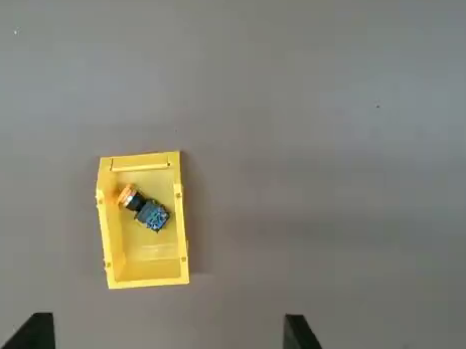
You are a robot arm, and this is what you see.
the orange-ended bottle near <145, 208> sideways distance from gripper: left: 2.6 inches
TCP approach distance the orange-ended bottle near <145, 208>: 16.4 inches
